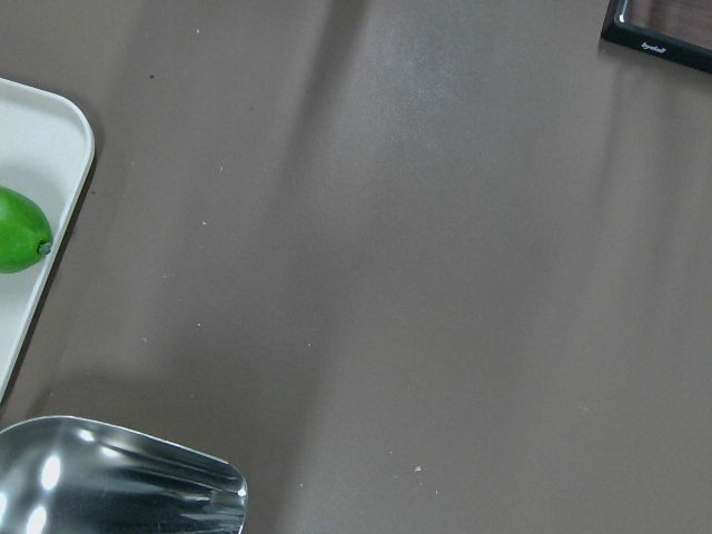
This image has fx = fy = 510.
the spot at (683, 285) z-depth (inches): 13.1
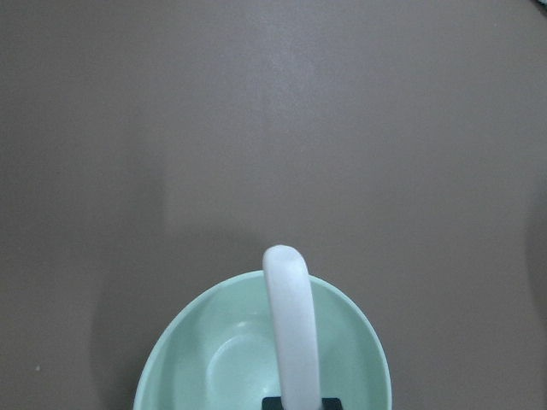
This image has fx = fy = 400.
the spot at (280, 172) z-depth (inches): 11.0
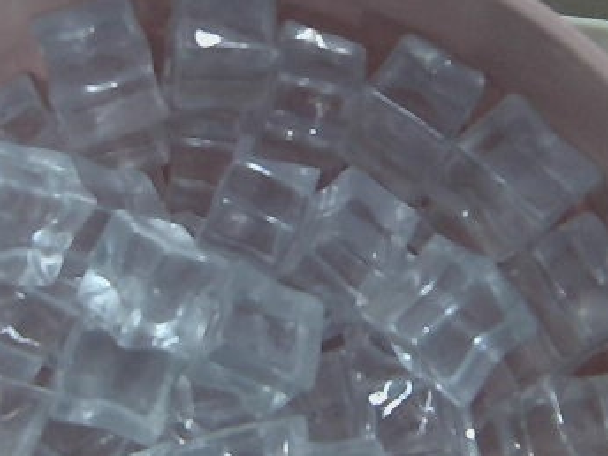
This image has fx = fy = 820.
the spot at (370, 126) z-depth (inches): 6.7
